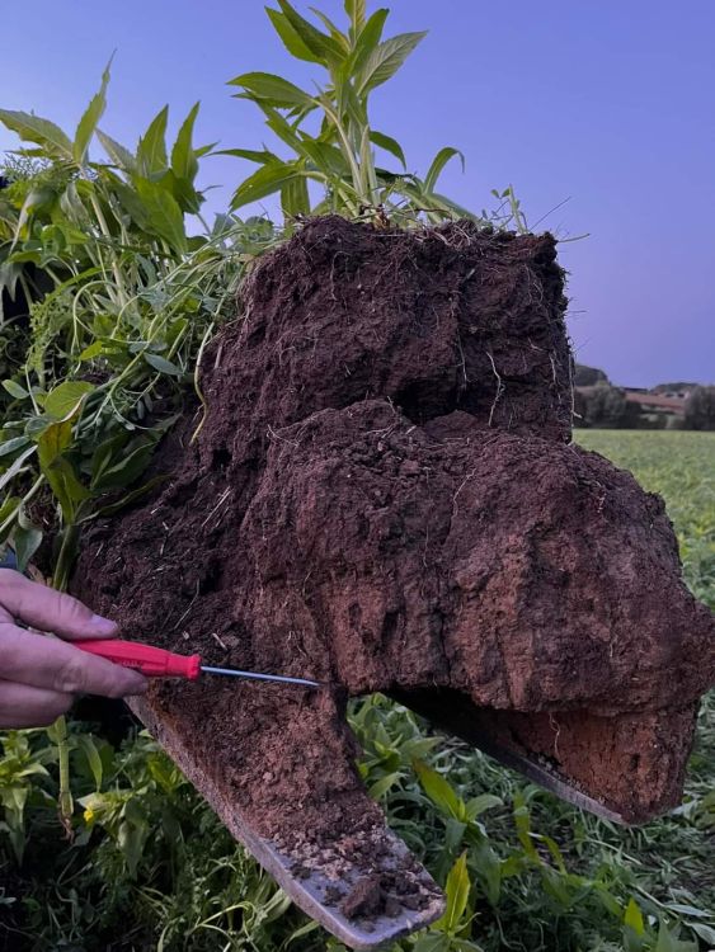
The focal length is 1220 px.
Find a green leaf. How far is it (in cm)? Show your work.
Location: (92, 118)
Edge pixels: (76, 163), (113, 56)
Apparent span = √((113 − 76)² + (163 − 56)²) = 113 px
Actual span ≈ 6.5 cm
Depth = focal length × actual span / apparent span = 1220 × 6.5 / 113 = 70.2 cm
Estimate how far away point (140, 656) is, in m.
0.519
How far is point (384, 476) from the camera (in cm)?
48.1
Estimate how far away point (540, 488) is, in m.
0.466
